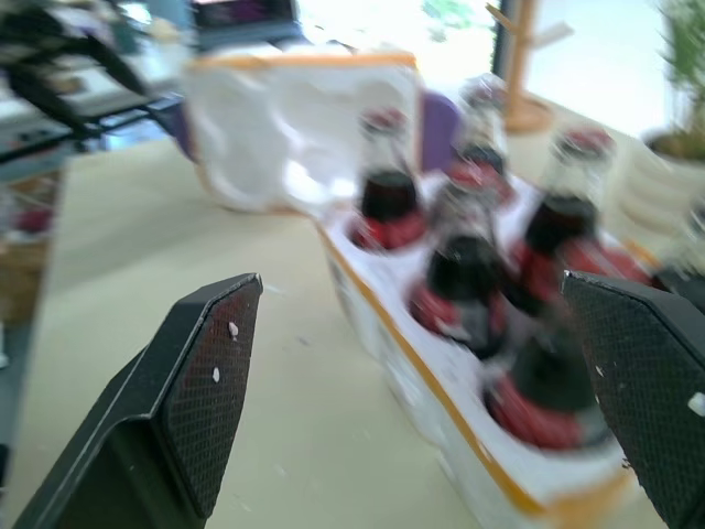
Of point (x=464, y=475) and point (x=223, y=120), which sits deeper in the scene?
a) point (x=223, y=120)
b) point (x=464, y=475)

a

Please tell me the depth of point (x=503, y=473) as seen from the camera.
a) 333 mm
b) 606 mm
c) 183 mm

c

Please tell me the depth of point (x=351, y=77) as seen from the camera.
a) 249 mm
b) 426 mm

b

